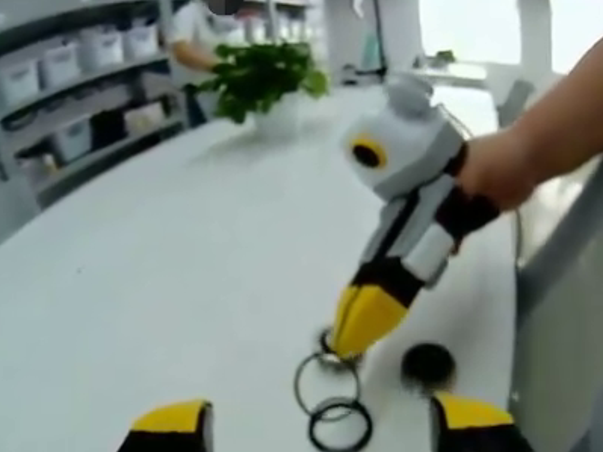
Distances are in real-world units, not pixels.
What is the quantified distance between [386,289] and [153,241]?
413 millimetres

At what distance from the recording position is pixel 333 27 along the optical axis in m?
4.384

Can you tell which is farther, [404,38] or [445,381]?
[404,38]

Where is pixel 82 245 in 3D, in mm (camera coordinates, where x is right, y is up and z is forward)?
(-424, -29, 517)

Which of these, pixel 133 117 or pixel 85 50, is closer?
pixel 85 50

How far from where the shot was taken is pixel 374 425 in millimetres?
191

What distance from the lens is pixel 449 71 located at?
131.09 inches

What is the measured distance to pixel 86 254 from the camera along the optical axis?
1.580 ft

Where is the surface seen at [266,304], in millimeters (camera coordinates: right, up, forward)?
(-36, -79, 318)

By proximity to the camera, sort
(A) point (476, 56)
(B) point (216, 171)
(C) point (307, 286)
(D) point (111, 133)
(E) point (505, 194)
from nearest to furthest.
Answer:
1. (E) point (505, 194)
2. (C) point (307, 286)
3. (B) point (216, 171)
4. (D) point (111, 133)
5. (A) point (476, 56)

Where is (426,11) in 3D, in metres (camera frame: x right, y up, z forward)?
(1.840, 3.321, 3.826)

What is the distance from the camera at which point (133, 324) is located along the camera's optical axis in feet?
1.035

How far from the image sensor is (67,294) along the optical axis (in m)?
0.386

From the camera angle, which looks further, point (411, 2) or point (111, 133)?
point (411, 2)

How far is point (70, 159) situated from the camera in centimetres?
176.9

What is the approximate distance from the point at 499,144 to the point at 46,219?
1030 millimetres

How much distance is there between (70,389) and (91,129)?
220.6 cm

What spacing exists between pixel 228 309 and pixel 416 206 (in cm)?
21.1

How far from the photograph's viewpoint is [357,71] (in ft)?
6.282

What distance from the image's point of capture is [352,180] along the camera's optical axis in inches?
21.84

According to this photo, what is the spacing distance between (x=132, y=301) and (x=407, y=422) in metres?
0.333

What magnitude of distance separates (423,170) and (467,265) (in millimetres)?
175

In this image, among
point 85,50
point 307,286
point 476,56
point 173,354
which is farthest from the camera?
point 476,56
